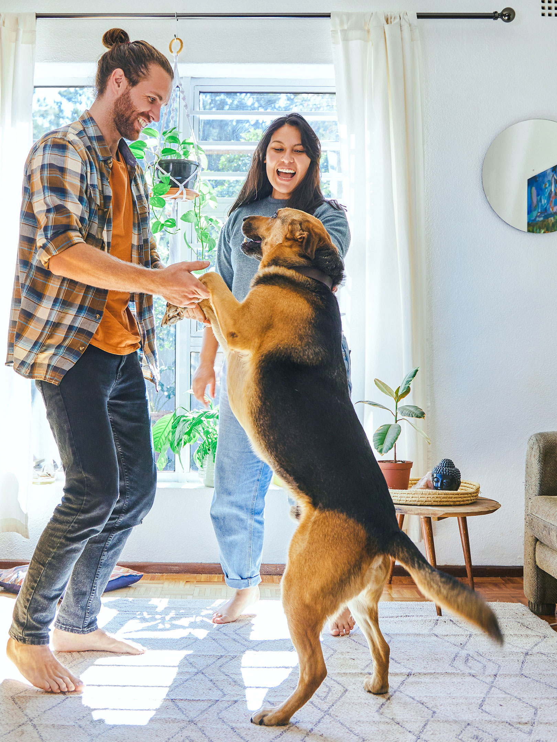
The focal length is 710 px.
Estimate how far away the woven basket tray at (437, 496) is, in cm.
265.0
